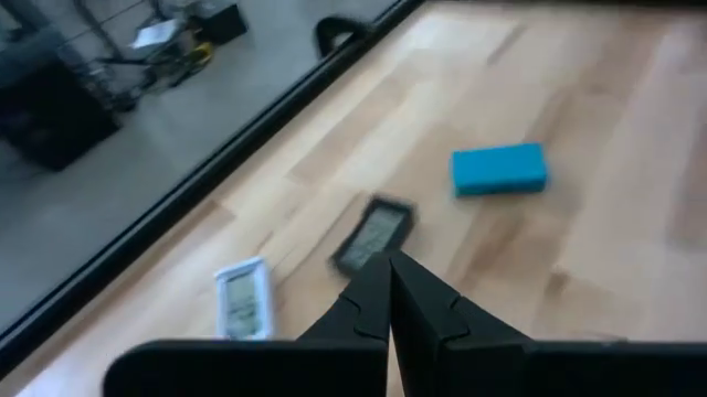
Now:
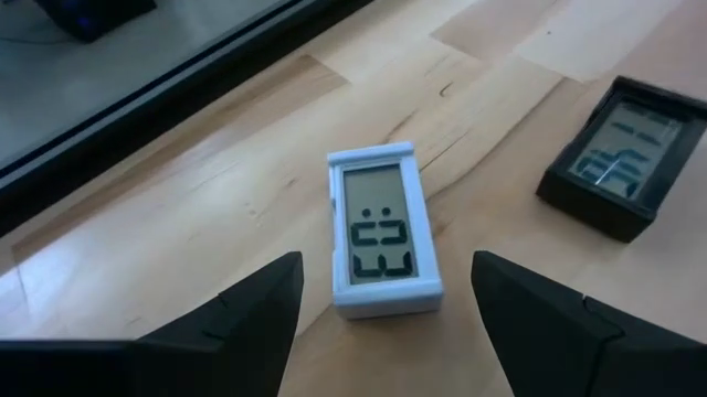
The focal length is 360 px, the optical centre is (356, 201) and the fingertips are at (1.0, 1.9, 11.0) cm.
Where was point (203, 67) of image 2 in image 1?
[149, 220]
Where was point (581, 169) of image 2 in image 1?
[348, 257]
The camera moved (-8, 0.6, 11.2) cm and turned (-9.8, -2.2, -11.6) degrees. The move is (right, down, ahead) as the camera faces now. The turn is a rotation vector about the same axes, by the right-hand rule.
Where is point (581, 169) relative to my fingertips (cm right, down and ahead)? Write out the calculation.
In image 1: (348, 257)
Lens distortion: small
Without the rotation = (348, 257) rotated by (9.8, 2.2, 11.6) degrees = (357, 194)
Parallax in x = 357 − 581 = -224 px
Pixels from centre = 357 − 356 = 1 px
Depth = (focal length × move right − pixels from centre × move ahead) ÷ parallax = (360 × (-8) − 1 × 11.2) ÷ (-224) = (-2880 − 11.2) ÷ (-224) = -2891.2 ÷ (-224) = 12.9 cm
Right of the camera = (x − centre x) × depth ÷ focal length = (581 − 356) × 12.9 ÷ 360 = 8.1 cm
Down from the camera = (y − centre y) × depth ÷ focal length = (169 − 201) × 12.9 ÷ 360 = -1.1 cm
Offset = (right, down, depth) − fingertips = (8.1, -1.1, 12.9) − (1.0, 1.9, 11.0) = (7.1, -3.0, 1.9) cm
Would closing now pinch that exact spot? no
